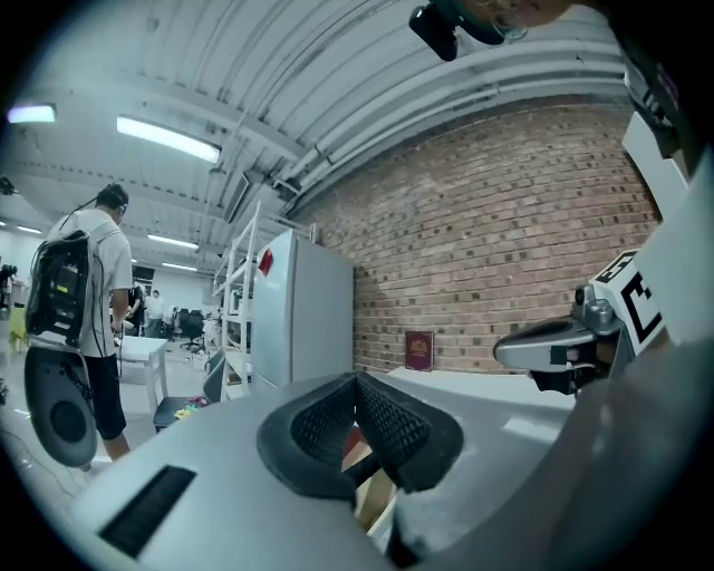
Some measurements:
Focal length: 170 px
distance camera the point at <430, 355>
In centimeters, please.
85.7 cm
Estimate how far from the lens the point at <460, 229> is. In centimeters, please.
87.4 cm
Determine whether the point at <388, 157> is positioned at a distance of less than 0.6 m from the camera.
no
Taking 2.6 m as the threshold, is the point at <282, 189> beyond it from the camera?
no
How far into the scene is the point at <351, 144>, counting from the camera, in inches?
48.2 in
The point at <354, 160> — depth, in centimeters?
149.1 cm
